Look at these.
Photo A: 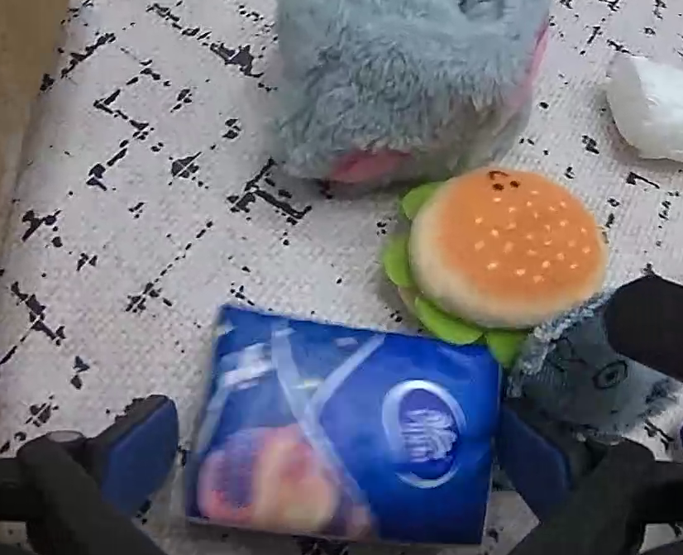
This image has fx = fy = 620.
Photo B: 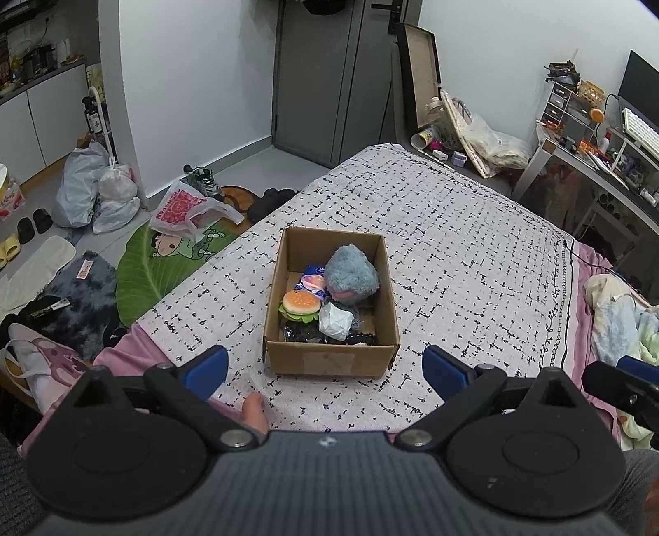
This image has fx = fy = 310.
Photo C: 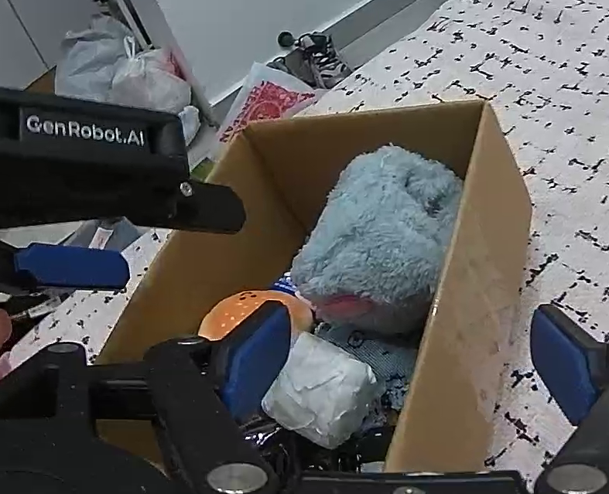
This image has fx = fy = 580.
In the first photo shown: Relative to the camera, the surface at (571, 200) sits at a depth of seventeen centimetres.
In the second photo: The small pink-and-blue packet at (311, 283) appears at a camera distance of forty-eight centimetres.
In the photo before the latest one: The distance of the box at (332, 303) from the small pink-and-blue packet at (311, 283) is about seven centimetres.
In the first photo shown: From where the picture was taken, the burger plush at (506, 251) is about fifteen centimetres away.
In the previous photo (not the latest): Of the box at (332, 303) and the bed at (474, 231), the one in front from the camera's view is the box.
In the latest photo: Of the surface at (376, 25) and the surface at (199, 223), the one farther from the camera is the surface at (376, 25).
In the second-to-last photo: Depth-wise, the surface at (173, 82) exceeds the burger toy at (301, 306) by sixty-two centimetres.
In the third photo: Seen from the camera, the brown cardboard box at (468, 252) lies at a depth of twenty-two centimetres.
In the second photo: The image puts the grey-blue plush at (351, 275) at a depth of forty-two centimetres.
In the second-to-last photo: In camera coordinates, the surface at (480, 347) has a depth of forty-four centimetres.
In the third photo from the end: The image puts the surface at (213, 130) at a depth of nineteen centimetres.
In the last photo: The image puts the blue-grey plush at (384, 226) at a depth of twenty-four centimetres.
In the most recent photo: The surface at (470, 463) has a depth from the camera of twenty-one centimetres.
